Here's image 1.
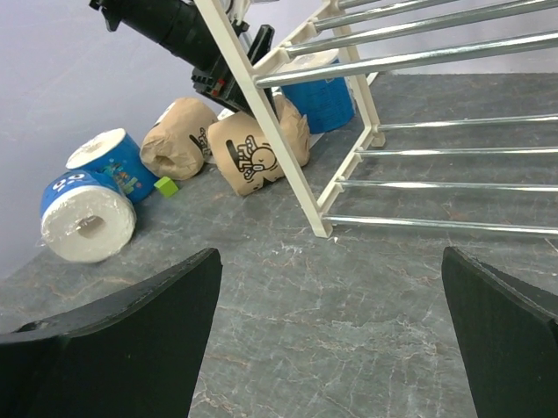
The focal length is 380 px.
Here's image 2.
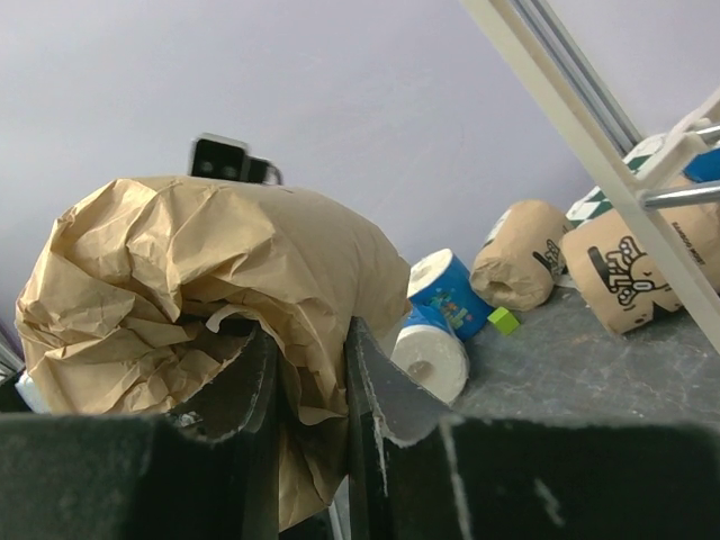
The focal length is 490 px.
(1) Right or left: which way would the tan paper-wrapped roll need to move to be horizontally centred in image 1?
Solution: Right.
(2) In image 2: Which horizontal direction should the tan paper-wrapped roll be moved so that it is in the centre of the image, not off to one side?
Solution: Left.
